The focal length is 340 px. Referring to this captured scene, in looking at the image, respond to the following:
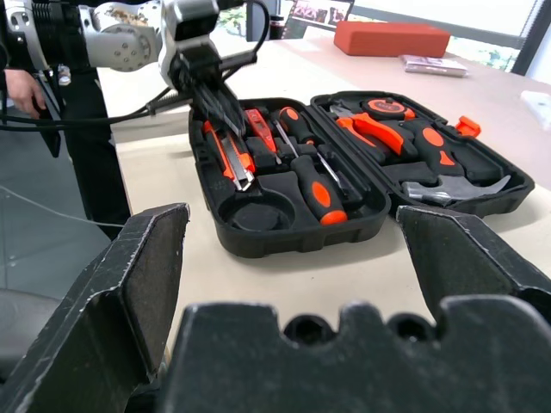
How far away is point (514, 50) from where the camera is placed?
75.8 centimetres

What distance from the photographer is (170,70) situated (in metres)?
0.333

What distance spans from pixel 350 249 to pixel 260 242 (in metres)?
0.072

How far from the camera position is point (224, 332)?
0.151ft

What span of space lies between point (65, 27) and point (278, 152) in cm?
23.5

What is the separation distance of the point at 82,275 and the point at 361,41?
767 millimetres

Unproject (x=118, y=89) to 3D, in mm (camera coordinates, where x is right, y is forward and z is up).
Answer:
(-229, 508, 173)

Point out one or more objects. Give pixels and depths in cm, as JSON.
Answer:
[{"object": "orange-and-black utility knife", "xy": [235, 160], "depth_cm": 30.9}]

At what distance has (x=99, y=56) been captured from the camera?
13.61 inches

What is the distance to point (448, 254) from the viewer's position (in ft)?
0.249

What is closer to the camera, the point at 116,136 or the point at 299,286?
the point at 299,286

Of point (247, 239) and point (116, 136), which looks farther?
point (116, 136)

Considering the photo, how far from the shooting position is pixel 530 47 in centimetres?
73.8

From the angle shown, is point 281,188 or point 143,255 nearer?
point 143,255

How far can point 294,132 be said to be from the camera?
36.5cm

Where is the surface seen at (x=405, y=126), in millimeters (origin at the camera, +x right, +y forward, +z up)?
(153, 384, 88)

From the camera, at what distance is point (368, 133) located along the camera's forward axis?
1.223 ft

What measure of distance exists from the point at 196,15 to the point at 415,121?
256 mm
